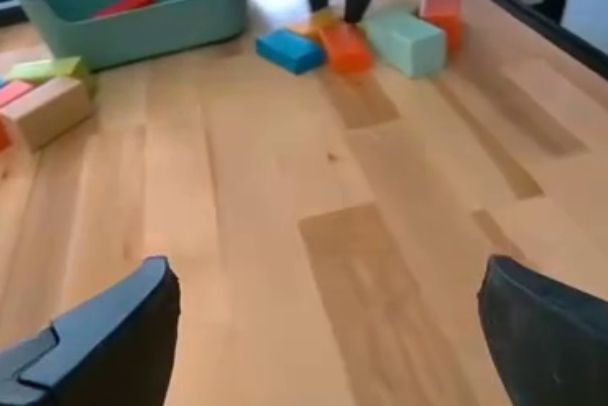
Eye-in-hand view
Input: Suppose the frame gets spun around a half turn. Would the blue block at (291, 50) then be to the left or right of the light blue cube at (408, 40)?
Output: Right
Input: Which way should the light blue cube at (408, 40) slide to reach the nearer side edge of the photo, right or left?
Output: Right
